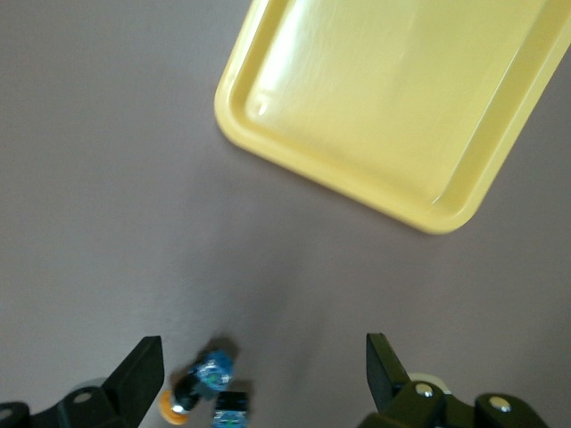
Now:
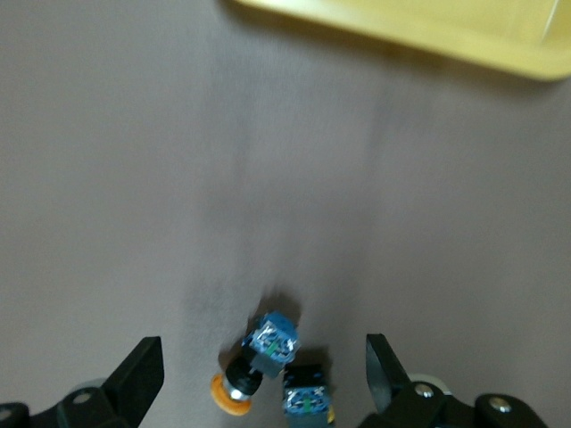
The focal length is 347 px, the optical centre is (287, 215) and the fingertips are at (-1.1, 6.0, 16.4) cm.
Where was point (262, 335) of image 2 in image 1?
[206, 369]
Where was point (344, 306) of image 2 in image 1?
[272, 354]
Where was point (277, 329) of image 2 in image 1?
[218, 366]
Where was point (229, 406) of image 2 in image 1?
[171, 416]
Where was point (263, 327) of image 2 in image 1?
[208, 363]
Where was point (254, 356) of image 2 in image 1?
[196, 383]
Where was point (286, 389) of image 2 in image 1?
[217, 410]
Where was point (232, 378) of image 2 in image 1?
[177, 396]
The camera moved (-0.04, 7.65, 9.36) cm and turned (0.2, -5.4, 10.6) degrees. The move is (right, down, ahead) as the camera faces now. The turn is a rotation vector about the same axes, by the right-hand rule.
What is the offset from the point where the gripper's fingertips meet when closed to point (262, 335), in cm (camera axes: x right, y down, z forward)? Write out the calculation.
Same point in image 1: (206, 369)
Lens distortion: small
Corrected for the turn = (206, 369) rotated by (-0.2, 5.4, -10.6) degrees = (269, 378)
Shift in y = 378 - 335 = 43 px
Pixels from centre = 378 - 215 = 163 px
Depth = (focal length * move down - pixels from centre * move ahead) / shift = (347 * 7.65 - 163 * 9.36) / 43 = (2654.55 - 1525.68) / 43 = 1128.87 / 43 = 26.3 cm
Right of the camera = (x - centre x) * depth / focal length = (262 - 287) * 26.3 / 347 = -1.9 cm
Down from the camera = (y - centre y) * depth / focal length = (335 - 215) * 26.3 / 347 = 9.1 cm
Offset = (right, down, depth) - fingertips = (-1.9, 9.1, 26.3) - (-1.1, 6.0, 16.4) = (-0.8, 3.1, 9.9) cm
Would closing now pinch that exact spot? no
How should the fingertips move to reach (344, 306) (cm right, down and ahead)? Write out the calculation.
Same point in image 1: (272, 354)
Lens distortion: small
Corrected for the turn = (272, 354) rotated by (-0.2, 5.4, -10.6) degrees = (331, 353)
Shift in y = 353 - 306 = 47 px
Pixels from centre = 353 - 215 = 138 px
Depth = (focal length * move down - pixels from centre * move ahead) / shift = (347 * 7.65 - 138 * 9.36) / 47 = (2654.55 - 1291.68) / 47 = 1362.87 / 47 = 29.0 cm
Right of the camera = (x - centre x) * depth / focal length = (344 - 287) * 29.0 / 347 = 4.8 cm
Down from the camera = (y - centre y) * depth / focal length = (306 - 215) * 29.0 / 347 = 7.6 cm
Offset = (right, down, depth) - fingertips = (4.8, 7.6, 29.0) - (-1.1, 6.0, 16.4) = (5.9, 1.6, 12.6) cm
Would closing now pinch that exact spot? no
